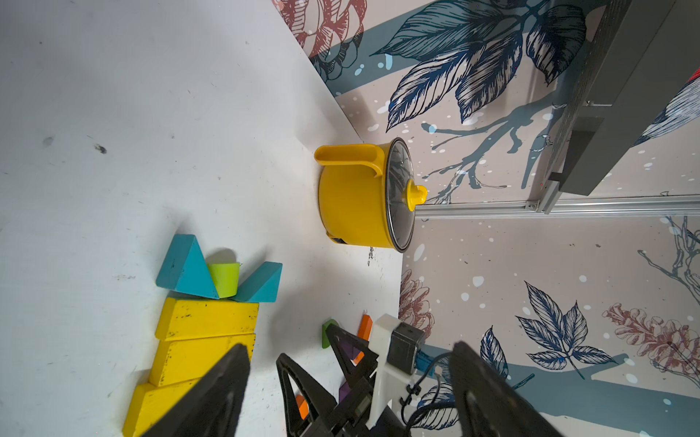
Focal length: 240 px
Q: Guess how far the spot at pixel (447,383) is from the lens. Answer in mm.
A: I'd say 717 millimetres.
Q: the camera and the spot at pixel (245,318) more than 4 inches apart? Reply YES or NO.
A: YES
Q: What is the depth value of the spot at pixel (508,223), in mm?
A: Close to 801 millimetres.
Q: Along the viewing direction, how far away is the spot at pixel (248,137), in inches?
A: Estimated at 11.0 inches.
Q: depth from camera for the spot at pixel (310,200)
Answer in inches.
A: Approximately 15.1 inches.
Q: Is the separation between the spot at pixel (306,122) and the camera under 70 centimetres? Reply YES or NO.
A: YES
